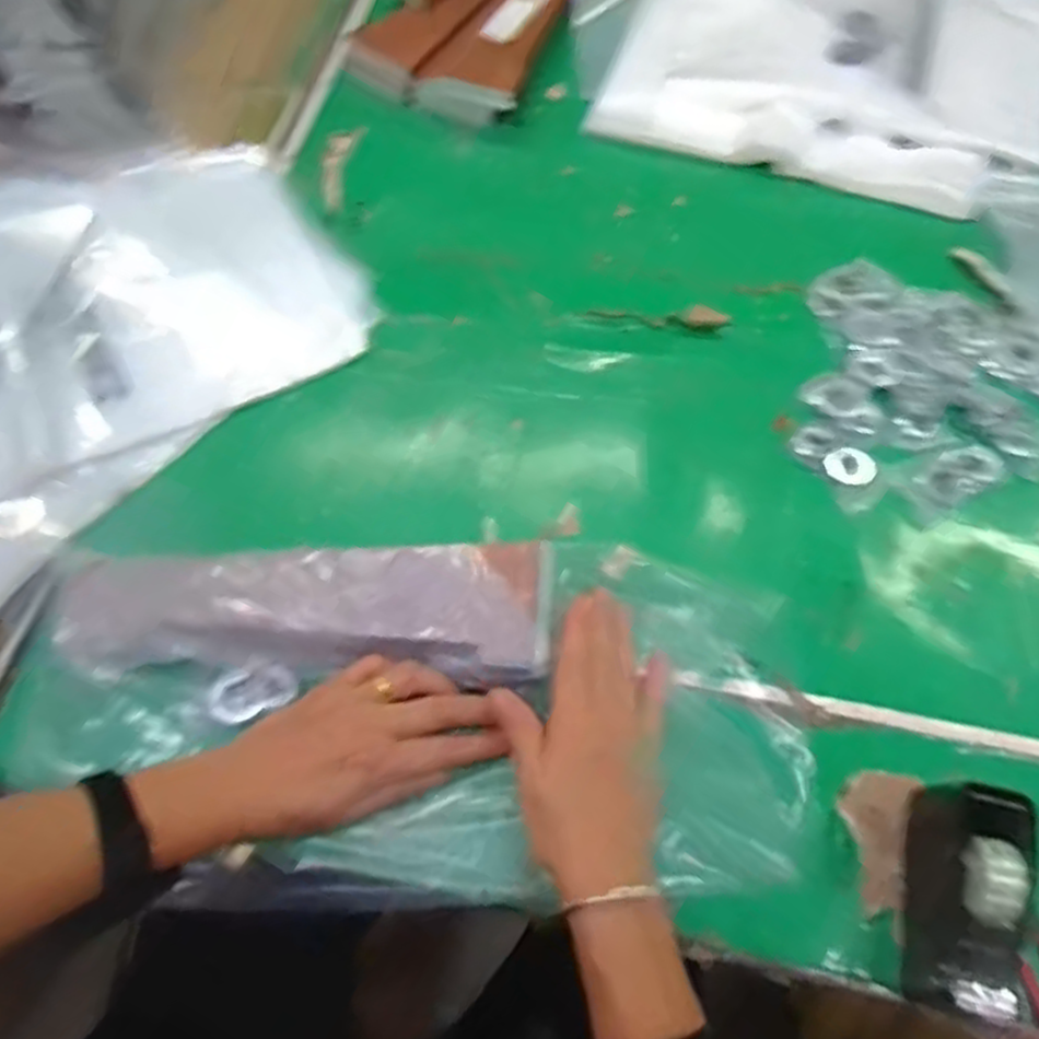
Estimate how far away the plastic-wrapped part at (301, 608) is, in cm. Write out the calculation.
Opposite edges: (56, 627), (550, 614)
Real size ≈ 31.2 cm
Size in pixels = √((550 - 56)² + (627 - 614)²) = 494 px
Focal length ≈ 840 px
Distance = focal length × real size / size in pixels = 840 × 31.2 / 494 = 53.1 cm
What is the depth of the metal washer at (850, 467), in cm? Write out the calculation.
Opposite edges: (822, 467), (877, 467)
Real size ≈ 3.9 cm
Size in pixels = 877 - 822 = 55 px
Distance = focal length × real size / size in pixels = 840 × 3.9 / 55 = 59.6 cm
